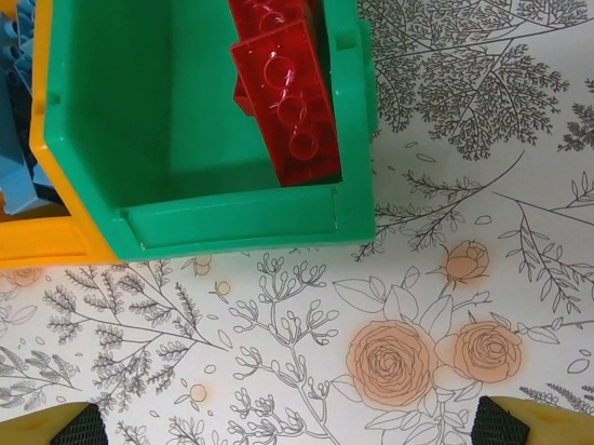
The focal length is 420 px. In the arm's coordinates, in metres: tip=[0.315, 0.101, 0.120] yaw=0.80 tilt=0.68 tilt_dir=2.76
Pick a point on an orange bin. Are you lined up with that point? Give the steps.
Orange bin: at (0, 254)
Spot straight below the gripper: (355, 375)
Error right in the picture ≈ -0.177 m
Error up in the picture ≈ 0.062 m
Picture right, in the arm's axes = (cos(yaw), sin(yaw)) = (cos(0.80), sin(0.80)) = (0.697, 0.717)
Picture up, in the arm's axes = (-sin(yaw), cos(yaw)) = (-0.717, 0.697)
Move = error right × picture right + error up × picture up = -0.177 × (0.697, 0.717) + 0.062 × (-0.717, 0.697) = (-0.168, -0.084) m
Target = tip + move = (0.315, 0.101) + (-0.168, -0.084) = (0.147, 0.017) m
Distance to move = √((-0.168)² + (-0.084)²) = 0.188 m
Lined up (within 0.02 m)? 0.188 ≥ 0.02, so no
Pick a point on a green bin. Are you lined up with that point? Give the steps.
Green bin: at (205, 227)
Spot straight below the gripper: (355, 375)
Error right in the picture ≈ -0.056 m
Error up in the picture ≈ 0.064 m
Picture right, in the arm's axes = (cos(yaw), sin(yaw)) = (cos(0.80), sin(0.80)) = (0.697, 0.717)
Picture up, in the arm's axes = (-sin(yaw), cos(yaw)) = (-0.717, 0.697)
Move = error right × picture right + error up × picture up = -0.056 × (0.697, 0.717) + 0.064 × (-0.717, 0.697) = (-0.085, 0.004) m
Target = tip + move = (0.315, 0.101) + (-0.085, 0.004) = (0.230, 0.105) m
Distance to move = √((-0.085)² + 0.004²) = 0.085 m
Lined up (within 0.02 m)? 0.085 ≥ 0.02, so no
